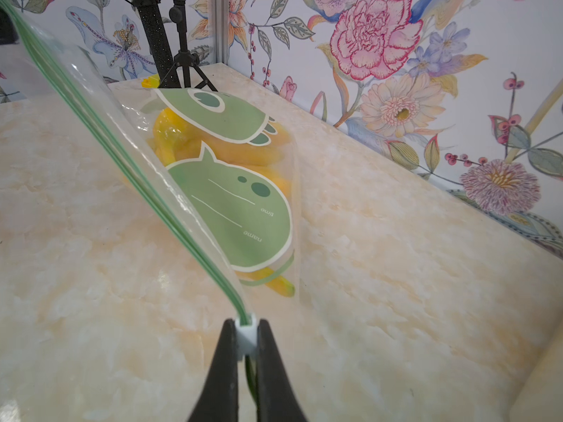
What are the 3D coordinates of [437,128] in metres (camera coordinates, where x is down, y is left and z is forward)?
(-0.134, -0.264, 0.437)

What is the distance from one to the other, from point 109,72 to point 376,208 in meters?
0.690

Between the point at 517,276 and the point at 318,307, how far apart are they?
272 mm

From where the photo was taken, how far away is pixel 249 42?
633 mm

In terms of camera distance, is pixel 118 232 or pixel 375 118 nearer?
pixel 118 232

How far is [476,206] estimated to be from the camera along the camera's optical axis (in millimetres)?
452

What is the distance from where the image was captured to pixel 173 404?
184 millimetres

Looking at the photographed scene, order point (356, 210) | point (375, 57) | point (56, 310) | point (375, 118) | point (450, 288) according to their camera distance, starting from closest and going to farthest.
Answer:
point (56, 310), point (450, 288), point (356, 210), point (375, 57), point (375, 118)

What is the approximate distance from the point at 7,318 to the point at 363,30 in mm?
622

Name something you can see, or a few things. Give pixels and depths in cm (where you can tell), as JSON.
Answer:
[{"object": "yellow banana", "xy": [171, 138]}, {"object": "white slider", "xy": [247, 334], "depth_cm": 8.8}]

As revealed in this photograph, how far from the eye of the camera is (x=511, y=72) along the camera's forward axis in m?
0.353

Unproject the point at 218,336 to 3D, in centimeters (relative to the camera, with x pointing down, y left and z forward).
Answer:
(11.1, 6.1, 22.2)

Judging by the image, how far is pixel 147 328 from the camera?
21.3cm

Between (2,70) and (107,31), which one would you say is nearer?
(2,70)

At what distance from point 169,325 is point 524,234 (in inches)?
21.04

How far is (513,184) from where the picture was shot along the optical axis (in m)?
0.406

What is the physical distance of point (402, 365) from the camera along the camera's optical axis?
242 millimetres

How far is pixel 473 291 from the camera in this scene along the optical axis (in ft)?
1.032
